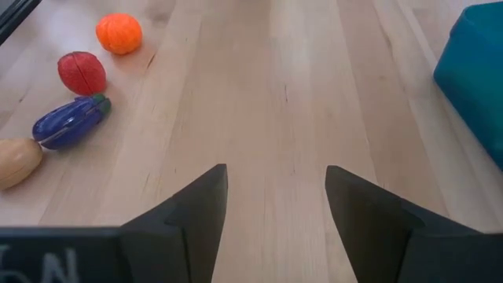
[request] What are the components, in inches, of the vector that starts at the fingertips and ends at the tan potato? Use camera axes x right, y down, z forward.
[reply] (-8.3, -0.4, 4.4)
